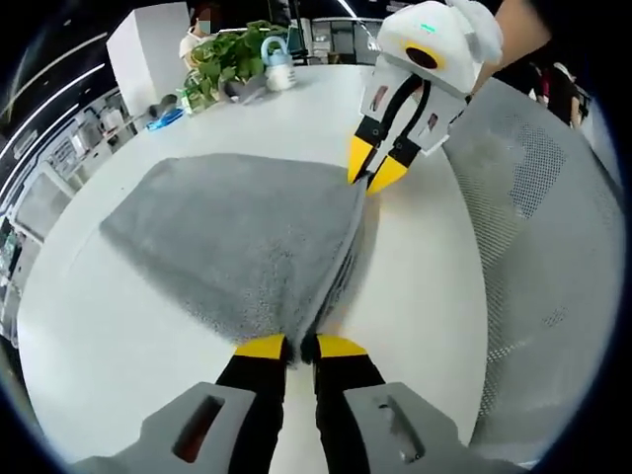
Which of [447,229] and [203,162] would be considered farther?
[203,162]

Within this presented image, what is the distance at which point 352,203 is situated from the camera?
0.594ft

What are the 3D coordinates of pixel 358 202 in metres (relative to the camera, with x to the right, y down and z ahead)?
(0.043, -0.032, 0.176)

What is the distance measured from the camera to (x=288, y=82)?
544 millimetres

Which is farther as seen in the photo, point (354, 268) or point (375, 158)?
point (375, 158)

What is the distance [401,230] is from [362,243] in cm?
4.0

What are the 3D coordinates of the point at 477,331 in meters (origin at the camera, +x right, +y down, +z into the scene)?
(0.129, 0.069, 0.109)

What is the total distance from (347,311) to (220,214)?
0.142 m

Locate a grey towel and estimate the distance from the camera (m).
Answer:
(237, 232), 0.171 m

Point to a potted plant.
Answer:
(225, 61)

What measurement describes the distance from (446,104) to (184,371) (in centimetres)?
29.0

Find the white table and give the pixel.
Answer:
[118,346]

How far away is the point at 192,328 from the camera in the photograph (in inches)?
5.06

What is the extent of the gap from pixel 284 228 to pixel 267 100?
52.4 centimetres

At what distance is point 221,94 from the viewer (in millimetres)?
507

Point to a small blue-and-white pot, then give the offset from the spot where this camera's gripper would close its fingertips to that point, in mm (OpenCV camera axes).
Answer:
(276, 69), offset (-98, -592, 372)

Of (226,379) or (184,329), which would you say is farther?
(184,329)

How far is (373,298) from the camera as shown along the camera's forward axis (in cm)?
13.9

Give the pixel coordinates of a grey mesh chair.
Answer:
[543, 247]

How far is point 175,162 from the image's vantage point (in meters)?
0.271

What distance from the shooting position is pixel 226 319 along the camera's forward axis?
0.417 ft

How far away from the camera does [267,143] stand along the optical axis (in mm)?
297
